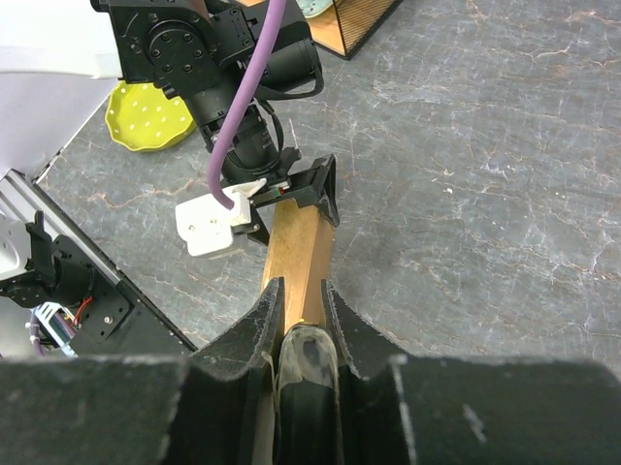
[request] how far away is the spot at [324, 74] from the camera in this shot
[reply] 0.576m
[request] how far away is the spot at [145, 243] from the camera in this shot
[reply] 0.567m
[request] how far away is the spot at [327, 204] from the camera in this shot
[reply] 0.371m
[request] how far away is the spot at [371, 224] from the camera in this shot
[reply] 0.483m
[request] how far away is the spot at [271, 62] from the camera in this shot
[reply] 0.305m
